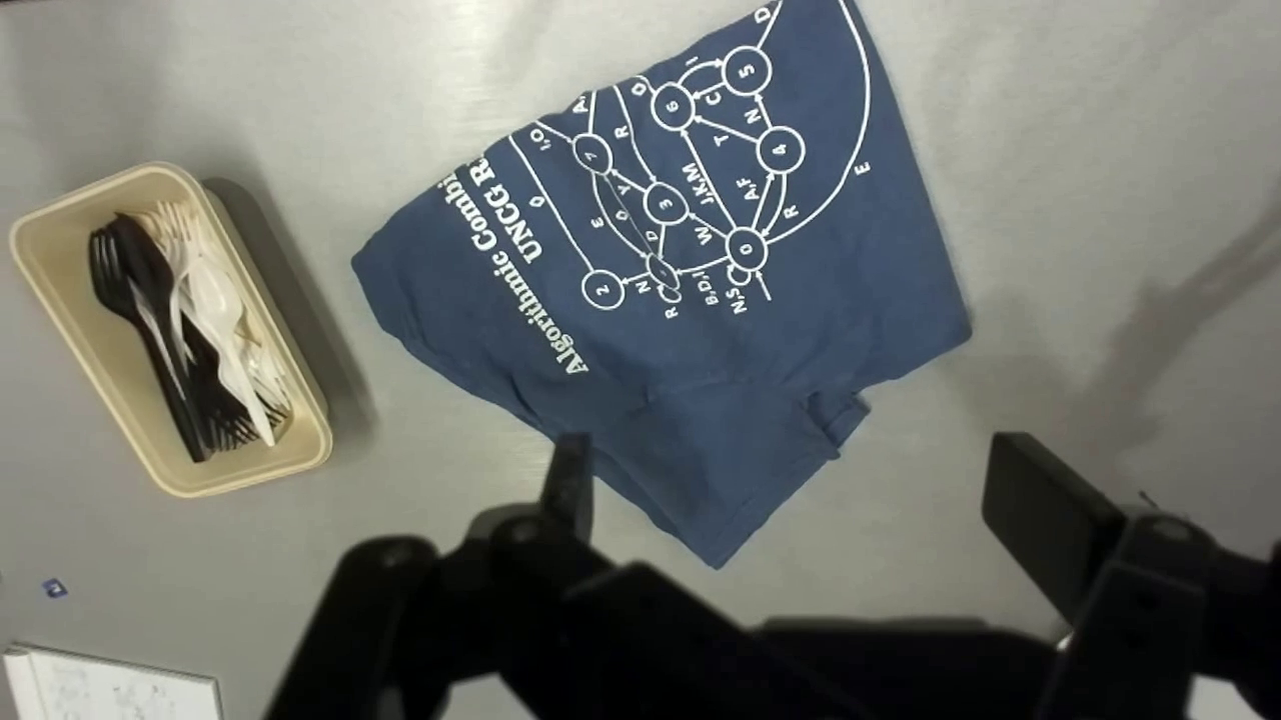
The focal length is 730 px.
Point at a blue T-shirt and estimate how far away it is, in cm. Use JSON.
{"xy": [665, 276], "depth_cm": 47.1}
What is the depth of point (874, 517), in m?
0.538
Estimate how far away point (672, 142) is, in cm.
43.9
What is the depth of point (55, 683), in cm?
71.0
